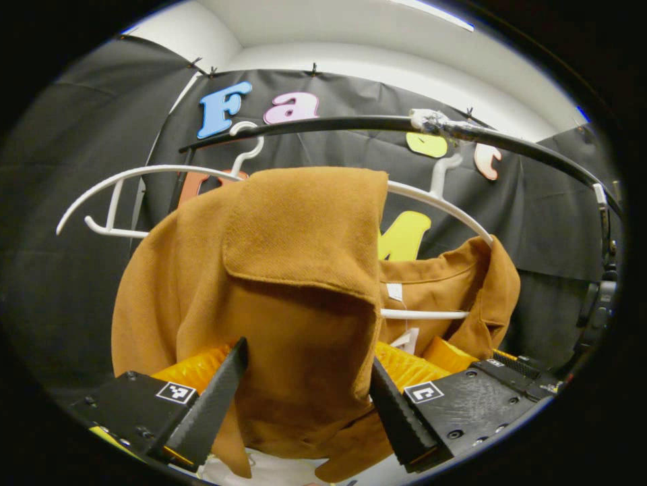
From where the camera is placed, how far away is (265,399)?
0.316 feet

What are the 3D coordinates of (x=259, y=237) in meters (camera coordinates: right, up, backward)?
(-0.027, 0.003, -0.090)

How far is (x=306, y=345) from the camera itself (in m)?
0.094

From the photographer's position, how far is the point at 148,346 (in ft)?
0.278

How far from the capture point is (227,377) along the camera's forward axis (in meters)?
0.078

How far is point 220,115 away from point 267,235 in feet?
3.043

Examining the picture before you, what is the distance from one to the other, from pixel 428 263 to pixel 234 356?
17.5 centimetres

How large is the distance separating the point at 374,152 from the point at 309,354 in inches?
28.60

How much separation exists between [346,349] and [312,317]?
2.5 cm

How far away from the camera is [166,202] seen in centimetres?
66.4

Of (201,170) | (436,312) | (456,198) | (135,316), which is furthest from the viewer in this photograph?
(456,198)

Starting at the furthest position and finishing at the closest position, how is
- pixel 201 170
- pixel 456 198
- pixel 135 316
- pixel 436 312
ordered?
1. pixel 456 198
2. pixel 201 170
3. pixel 436 312
4. pixel 135 316

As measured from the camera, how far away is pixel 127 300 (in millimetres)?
84

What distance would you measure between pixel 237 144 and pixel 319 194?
77.3 cm

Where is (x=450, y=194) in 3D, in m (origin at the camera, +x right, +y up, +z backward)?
(0.443, 0.188, -0.637)

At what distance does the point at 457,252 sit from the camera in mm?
176

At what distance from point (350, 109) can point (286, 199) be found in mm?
812

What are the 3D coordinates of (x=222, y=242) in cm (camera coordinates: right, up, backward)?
(-4.6, 0.0, -9.1)

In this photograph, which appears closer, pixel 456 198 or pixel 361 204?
pixel 361 204

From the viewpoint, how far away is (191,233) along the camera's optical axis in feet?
0.308

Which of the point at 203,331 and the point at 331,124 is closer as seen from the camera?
the point at 203,331

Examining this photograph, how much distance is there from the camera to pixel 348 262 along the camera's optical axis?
8.7 centimetres

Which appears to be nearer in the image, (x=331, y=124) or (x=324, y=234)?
(x=324, y=234)
